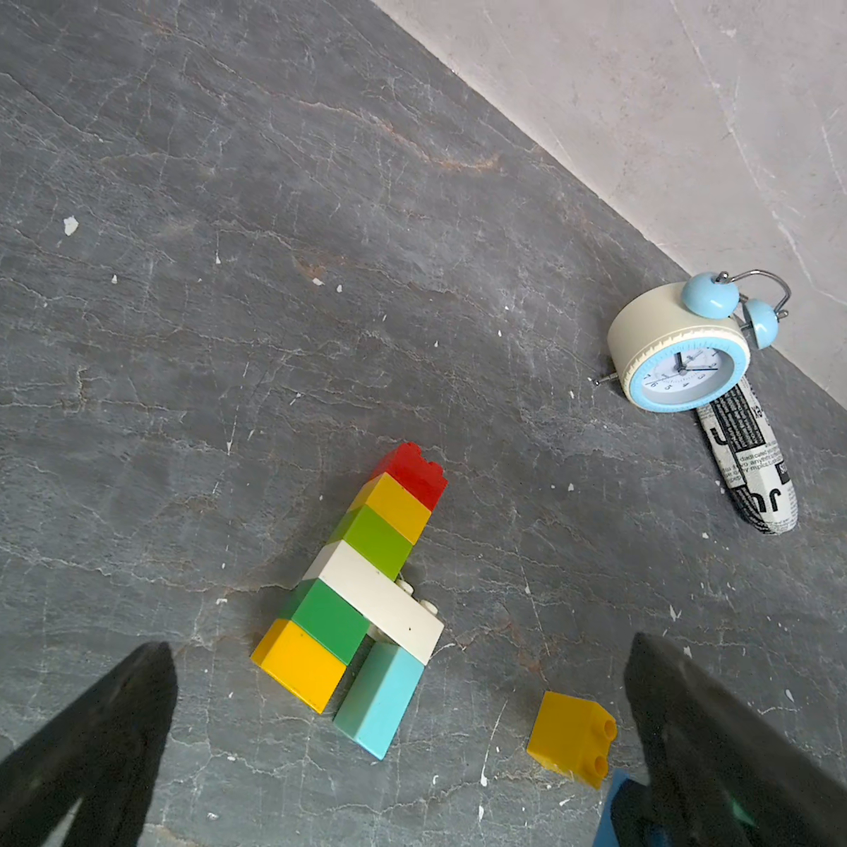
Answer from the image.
(1) What's the hand-relative offset to the light blue brick at (377, 698)? Report lengths in inches. Roughly is fine. Digits only. Positive means right and down and forward.
Solution: +0, +4, +3
(2) Please say if the yellow brick at (293, 657) is on the left or right of the tool.
Solution: left
(3) Compute the distance from the fingertips to the alarm clock at (679, 337). Report lengths in inches. Roughly is fine. Digits only.
Solution: 12
(4) How far must the jaws travel forward to reach the level of the yellow brick at (293, 657)? Report lengths in inches. Roughly is fine. Digits only.
Solution: 3
